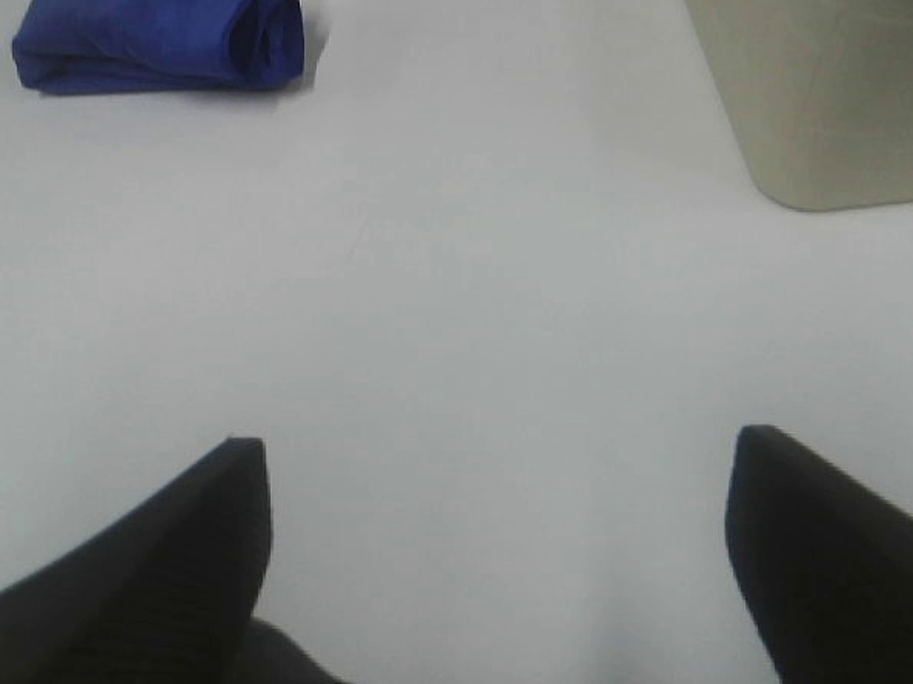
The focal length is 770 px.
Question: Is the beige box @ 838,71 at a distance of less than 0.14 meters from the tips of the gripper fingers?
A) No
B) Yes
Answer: A

